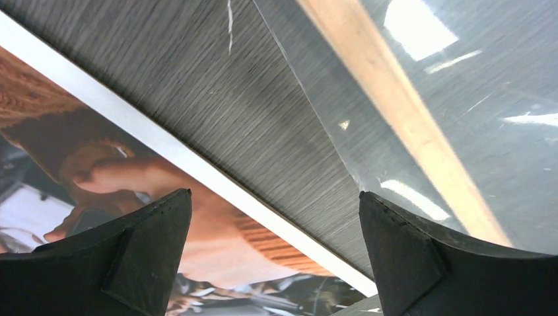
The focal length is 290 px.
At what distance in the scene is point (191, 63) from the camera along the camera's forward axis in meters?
0.14

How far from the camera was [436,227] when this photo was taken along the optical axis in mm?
92

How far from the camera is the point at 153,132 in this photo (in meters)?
0.16

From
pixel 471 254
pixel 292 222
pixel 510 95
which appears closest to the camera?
pixel 471 254

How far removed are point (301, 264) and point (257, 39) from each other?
0.17 m

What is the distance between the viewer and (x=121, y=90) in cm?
15.1

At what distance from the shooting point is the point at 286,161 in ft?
0.59

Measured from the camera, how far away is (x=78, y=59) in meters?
0.14

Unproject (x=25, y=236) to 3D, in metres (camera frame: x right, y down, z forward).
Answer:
(-0.191, 0.059, 0.213)

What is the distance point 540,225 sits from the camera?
0.21 meters

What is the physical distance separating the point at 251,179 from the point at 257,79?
0.07 metres

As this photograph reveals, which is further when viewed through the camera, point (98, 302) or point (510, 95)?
point (510, 95)

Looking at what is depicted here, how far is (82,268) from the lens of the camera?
6.6cm

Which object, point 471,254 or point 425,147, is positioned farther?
point 425,147

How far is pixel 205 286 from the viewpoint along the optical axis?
9.93 inches

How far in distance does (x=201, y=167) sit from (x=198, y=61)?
0.210 feet

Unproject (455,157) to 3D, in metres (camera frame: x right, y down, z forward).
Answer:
(0.111, 0.000, 0.178)

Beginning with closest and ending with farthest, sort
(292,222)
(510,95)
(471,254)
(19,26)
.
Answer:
(471,254) → (19,26) → (510,95) → (292,222)

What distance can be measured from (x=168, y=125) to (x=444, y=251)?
0.478 feet

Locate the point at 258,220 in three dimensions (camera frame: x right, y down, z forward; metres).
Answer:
(-0.015, 0.044, 0.203)

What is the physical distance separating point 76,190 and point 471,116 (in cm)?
24.9

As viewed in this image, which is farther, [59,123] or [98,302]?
[59,123]

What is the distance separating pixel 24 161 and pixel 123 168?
0.194 feet
